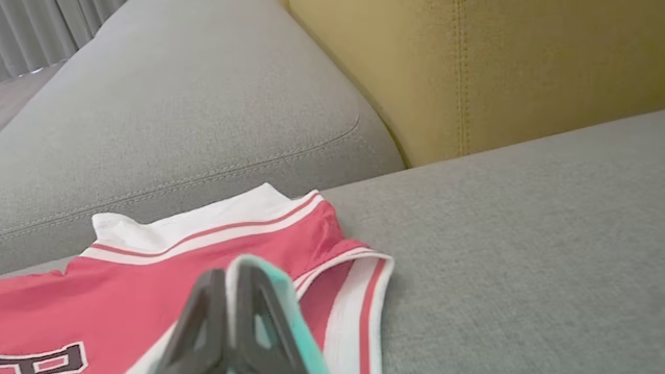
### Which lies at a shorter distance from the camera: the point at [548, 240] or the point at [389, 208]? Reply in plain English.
The point at [548, 240] is closer to the camera.

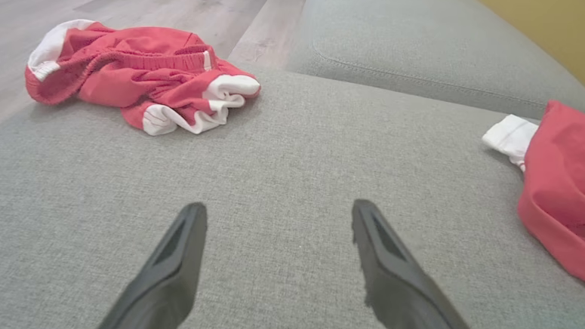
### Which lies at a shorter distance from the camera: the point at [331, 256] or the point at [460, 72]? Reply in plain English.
The point at [331, 256] is closer to the camera.

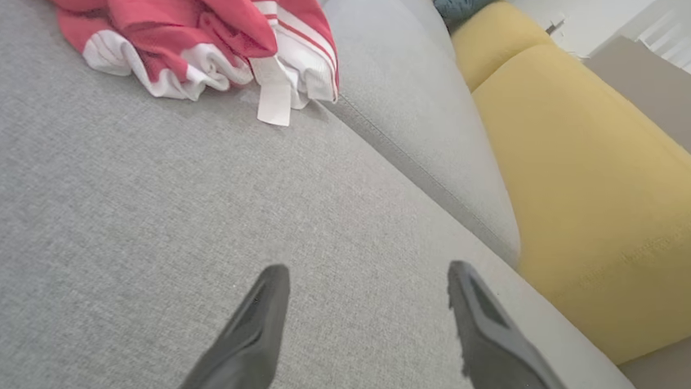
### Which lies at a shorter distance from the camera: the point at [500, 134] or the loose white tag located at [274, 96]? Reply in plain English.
The loose white tag located at [274, 96] is closer to the camera.

